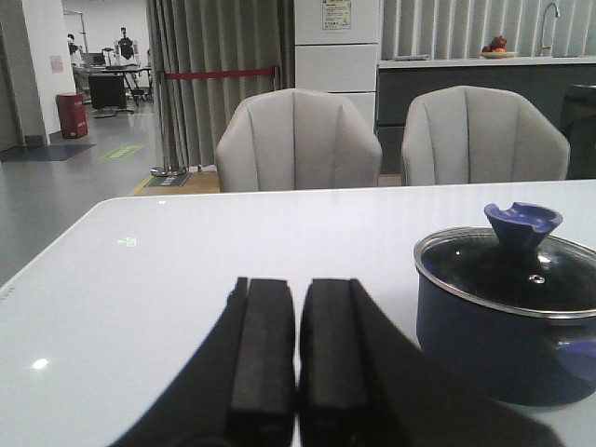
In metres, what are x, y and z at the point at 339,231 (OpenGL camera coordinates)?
(0.064, -0.045, -0.718)

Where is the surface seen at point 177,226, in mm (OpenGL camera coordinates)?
(-200, -39, -754)

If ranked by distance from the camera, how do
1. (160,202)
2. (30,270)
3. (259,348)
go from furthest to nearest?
(160,202), (30,270), (259,348)

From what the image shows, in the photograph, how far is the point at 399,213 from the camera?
2.590 ft

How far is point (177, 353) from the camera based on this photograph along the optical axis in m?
0.435

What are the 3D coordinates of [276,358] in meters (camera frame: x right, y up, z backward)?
(-0.004, -0.028, -0.083)

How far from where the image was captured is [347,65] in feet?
10.078

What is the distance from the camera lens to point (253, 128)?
4.450ft

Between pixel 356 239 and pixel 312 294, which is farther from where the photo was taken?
pixel 356 239

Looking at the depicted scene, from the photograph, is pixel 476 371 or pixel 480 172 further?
pixel 480 172

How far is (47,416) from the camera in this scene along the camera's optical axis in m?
0.362

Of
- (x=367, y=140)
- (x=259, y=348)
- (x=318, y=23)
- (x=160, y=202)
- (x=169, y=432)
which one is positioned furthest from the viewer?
(x=318, y=23)

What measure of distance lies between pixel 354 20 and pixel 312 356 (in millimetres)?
3159

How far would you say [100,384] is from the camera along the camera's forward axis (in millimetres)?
397

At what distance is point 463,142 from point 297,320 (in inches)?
41.43

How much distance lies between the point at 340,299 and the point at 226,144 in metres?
1.224

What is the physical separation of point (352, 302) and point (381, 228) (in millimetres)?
639

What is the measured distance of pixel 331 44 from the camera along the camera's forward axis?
304.6 cm

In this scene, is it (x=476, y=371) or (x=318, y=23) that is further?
(x=318, y=23)

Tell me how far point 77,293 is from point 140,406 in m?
0.231

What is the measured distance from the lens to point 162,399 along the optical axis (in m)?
0.068

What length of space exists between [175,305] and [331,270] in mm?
198

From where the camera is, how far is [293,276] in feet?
1.900
